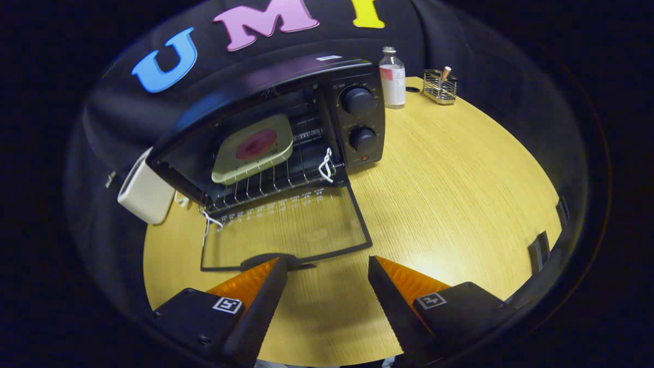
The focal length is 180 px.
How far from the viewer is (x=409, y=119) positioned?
359 millimetres

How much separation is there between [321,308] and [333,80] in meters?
0.298

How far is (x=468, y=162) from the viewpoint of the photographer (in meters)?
0.246

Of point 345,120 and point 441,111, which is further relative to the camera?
point 441,111

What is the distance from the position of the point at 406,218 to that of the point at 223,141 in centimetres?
39.0

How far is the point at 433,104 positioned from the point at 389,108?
5.36 inches

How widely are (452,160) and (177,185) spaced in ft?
1.556

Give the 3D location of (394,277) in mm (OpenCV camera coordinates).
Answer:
(48, 74, 102)

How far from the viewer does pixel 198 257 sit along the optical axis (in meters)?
0.264

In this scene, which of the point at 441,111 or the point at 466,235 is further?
the point at 441,111

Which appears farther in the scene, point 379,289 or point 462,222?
point 462,222

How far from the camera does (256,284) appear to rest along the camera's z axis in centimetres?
9.7

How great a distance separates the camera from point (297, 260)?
0.223m

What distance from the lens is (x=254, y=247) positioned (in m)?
0.254

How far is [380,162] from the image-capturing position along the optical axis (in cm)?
30.1

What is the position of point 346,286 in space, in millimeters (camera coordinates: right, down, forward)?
(26, 147, 188)

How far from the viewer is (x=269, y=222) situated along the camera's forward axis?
0.277 m

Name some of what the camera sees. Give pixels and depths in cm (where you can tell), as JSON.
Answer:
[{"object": "pale green tray", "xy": [253, 149], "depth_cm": 29.5}, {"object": "pale yellow wood-grain table", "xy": [461, 193], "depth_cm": 21.9}, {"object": "clear bottle", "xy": [392, 78]}, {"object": "black toaster oven", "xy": [275, 133], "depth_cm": 30.7}]
